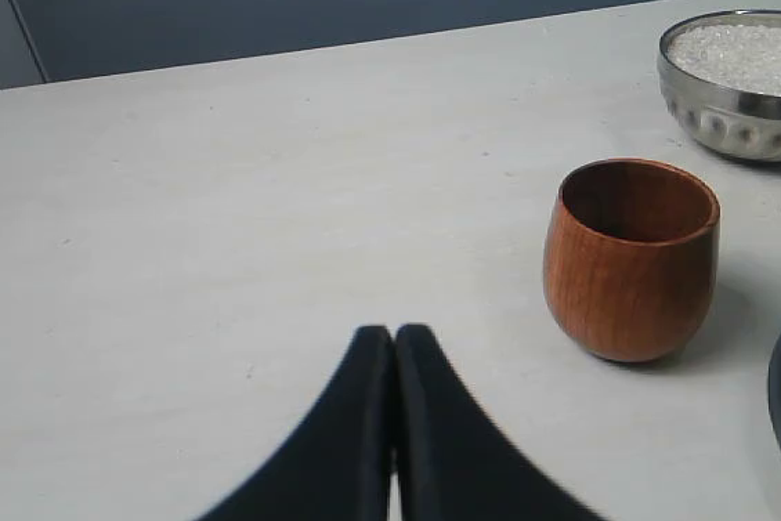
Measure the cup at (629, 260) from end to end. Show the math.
True size: about 9.4 cm
Opposite edges: (621, 361), (638, 159)
Apparent size = sqrt((638 - 621)^2 + (361 - 159)^2) = 203 px
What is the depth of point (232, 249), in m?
0.42
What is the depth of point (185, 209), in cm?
46.2
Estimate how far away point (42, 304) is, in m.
0.39
